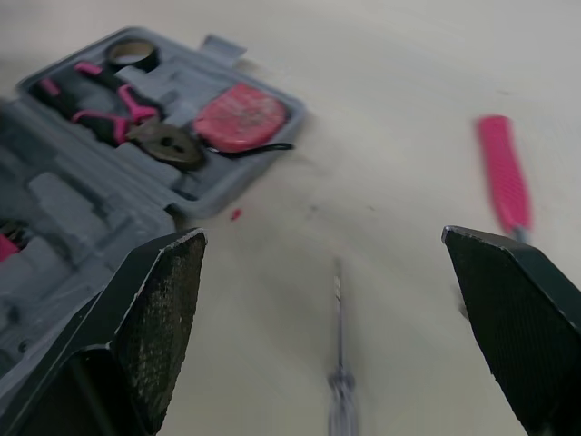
> Any idea how far point column 217, row 54 is from point column 171, row 253?
A) 83.5 centimetres
B) 26.8 centimetres
C) 47.3 centimetres
D) 15.2 centimetres
B
> Say the depth of point column 189, row 277.
A) 18.8 centimetres
B) 8.8 centimetres
B
> Is point column 65, row 60 at less than 22 centimetres from the camera?
A) Yes
B) No
B
> distance camera point column 546, row 411
A) 6.2 centimetres
B) 15.5 centimetres
C) 4.0 centimetres
D) 9.8 centimetres
A
> Roughly how much farther back than point column 171, row 253 is point column 217, row 54?
A) 8.5 centimetres
B) 13.8 centimetres
C) 22.3 centimetres
D) 5.3 centimetres
C
> depth from camera for point column 535, row 277
A) 6.6 centimetres
B) 14.0 centimetres
A
> How much distance lies between point column 136, row 31 and point column 65, row 60, point to point?
A) 3.2 centimetres
B) 6.7 centimetres
C) 14.1 centimetres
D) 29.4 centimetres
B
